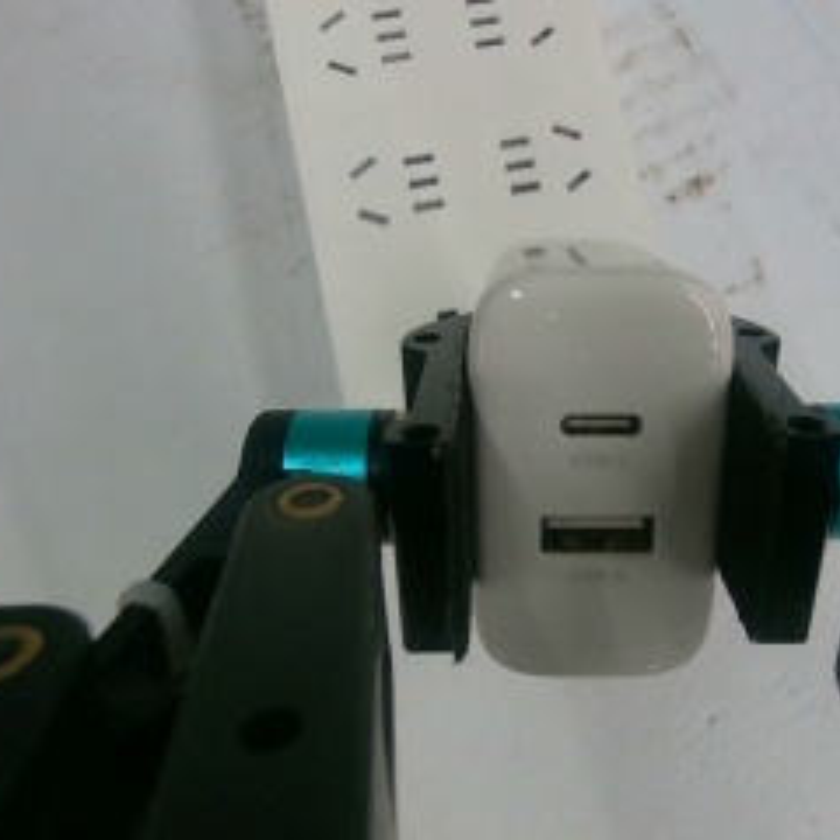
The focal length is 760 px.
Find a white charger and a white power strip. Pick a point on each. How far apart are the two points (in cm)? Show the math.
White charger: pixel (600, 330), depth: about 9.6 cm
White power strip: pixel (463, 141), depth: about 19.7 cm
Difference in the image plane: about 6.6 cm
Depth difference = 19.7 - 9.6 = 10.1 cm
Straight-line distance = sqrt(difference in the image plane^2 + depth difference^2) = sqrt(6.6^2 + 10.1^2) = 12.1 cm
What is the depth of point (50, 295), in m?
0.211
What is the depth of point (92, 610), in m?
0.200
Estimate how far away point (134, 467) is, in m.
0.206
